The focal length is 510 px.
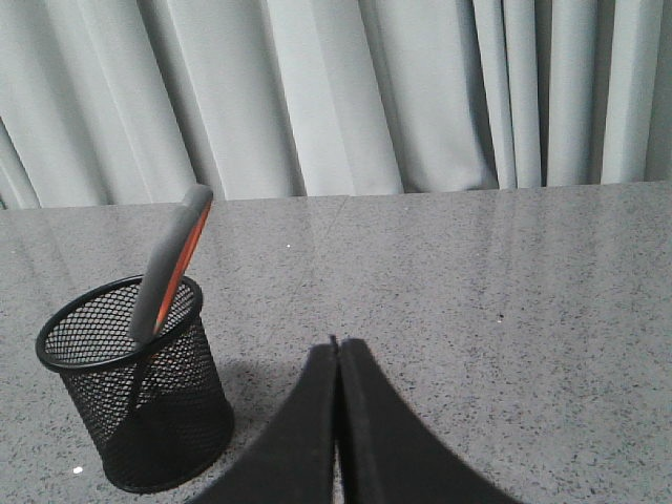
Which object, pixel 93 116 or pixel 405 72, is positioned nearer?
pixel 405 72

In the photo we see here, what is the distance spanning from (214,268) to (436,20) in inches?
14.20

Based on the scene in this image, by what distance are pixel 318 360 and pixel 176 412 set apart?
217mm

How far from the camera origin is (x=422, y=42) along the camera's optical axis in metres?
0.585

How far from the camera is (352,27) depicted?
569 mm

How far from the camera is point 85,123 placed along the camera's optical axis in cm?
74.2

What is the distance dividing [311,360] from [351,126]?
0.532 m

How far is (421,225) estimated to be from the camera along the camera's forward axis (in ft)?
1.813

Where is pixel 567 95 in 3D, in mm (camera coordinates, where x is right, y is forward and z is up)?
(250, 570, 161)

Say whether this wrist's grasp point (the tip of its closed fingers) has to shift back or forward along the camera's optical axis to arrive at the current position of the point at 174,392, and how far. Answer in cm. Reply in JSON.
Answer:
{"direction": "forward", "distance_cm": 16.4}

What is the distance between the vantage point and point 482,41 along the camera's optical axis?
558 millimetres

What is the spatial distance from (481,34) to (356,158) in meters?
0.192

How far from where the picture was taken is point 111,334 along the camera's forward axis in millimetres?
330

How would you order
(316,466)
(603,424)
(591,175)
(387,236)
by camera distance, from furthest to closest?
1. (591,175)
2. (387,236)
3. (603,424)
4. (316,466)

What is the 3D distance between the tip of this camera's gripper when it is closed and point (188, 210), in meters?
0.143

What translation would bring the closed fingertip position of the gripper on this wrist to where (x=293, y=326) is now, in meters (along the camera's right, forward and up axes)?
(-0.039, 0.307, -0.038)

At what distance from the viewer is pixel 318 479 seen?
0.065 metres

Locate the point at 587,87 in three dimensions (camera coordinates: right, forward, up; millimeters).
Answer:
(271, 569, 168)

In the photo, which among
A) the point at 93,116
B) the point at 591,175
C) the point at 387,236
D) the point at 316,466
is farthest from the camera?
the point at 93,116

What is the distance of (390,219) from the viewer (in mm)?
574

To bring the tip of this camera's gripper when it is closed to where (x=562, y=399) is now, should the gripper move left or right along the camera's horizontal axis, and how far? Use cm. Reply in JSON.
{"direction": "right", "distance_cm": 13.5}

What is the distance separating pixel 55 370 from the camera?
0.258 meters

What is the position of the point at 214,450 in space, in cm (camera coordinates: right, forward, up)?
(-7.6, 31.2, -12.7)

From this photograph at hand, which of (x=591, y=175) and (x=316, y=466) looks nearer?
(x=316, y=466)

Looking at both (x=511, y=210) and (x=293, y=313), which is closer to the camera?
(x=293, y=313)

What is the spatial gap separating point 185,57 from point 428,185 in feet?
1.109

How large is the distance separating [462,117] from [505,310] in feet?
0.956
